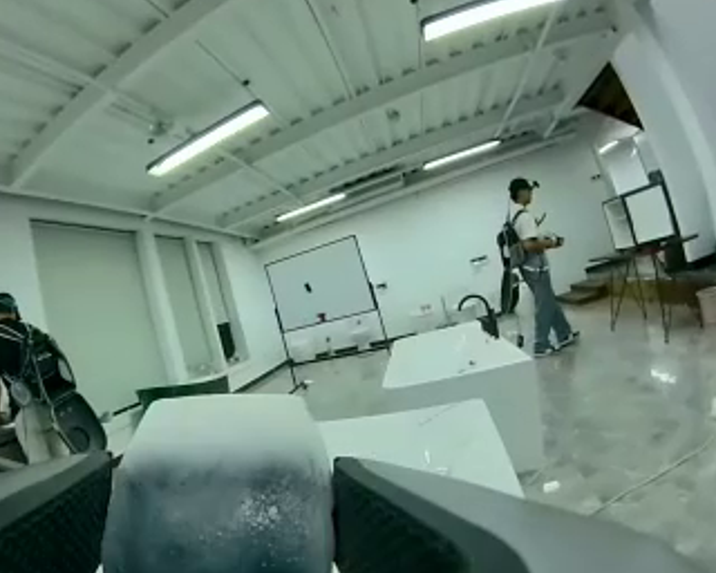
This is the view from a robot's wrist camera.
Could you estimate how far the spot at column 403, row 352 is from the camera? roughly 2.69 metres
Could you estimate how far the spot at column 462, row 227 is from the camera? roughly 5.50 metres
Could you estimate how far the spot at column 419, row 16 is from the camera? roughly 2.38 metres
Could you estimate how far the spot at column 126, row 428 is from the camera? roughly 2.66 metres
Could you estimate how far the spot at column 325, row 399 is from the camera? roughly 3.85 metres
